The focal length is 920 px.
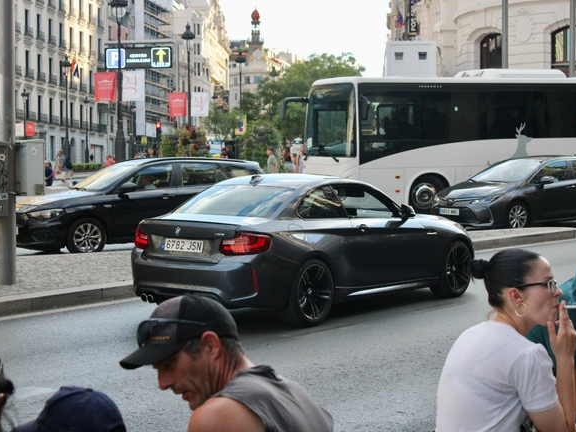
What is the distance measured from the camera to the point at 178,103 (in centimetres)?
4878

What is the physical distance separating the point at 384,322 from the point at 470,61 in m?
40.0

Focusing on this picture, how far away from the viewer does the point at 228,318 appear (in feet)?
8.71

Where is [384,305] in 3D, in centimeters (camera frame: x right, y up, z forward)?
(110, -102, 1055)

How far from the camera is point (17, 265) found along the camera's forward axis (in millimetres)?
12826

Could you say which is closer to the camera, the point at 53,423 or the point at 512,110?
the point at 53,423

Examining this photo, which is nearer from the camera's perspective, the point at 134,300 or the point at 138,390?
the point at 138,390

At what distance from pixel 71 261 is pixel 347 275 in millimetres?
5144

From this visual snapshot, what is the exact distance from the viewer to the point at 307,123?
24168 mm

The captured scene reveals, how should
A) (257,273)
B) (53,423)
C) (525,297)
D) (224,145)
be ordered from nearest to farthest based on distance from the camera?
1. (53,423)
2. (525,297)
3. (257,273)
4. (224,145)

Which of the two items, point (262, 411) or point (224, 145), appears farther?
point (224, 145)

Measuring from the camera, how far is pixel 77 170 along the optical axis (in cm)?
6809

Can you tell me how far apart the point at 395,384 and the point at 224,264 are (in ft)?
7.44

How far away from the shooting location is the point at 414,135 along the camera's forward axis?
23719 mm

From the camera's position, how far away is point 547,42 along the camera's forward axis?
43850mm

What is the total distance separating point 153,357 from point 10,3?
9624 millimetres

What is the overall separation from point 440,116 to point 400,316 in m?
15.0

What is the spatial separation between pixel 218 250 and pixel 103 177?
7.85 meters

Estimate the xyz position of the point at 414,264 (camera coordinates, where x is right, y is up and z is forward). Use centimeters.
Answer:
(142, -54, 1032)

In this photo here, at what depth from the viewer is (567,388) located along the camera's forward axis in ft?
11.8

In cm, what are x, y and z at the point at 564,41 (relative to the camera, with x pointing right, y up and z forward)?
(1330, 839, 4425)

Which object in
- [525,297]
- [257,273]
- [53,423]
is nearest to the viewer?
[53,423]

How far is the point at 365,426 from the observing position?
575 cm
